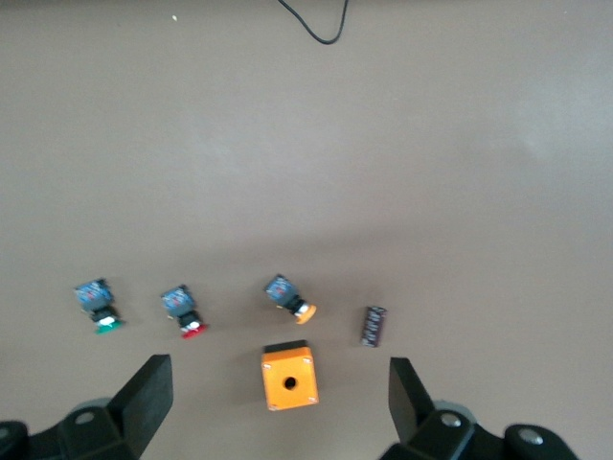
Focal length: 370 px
> depth from camera for the table at (278, 422)
About 24.6 in.
> Give me the depth of pixel (514, 267).
About 25.2 in.
> Which of pixel (383, 440) and pixel (257, 29) is the camera farther from?
Pixel (383, 440).
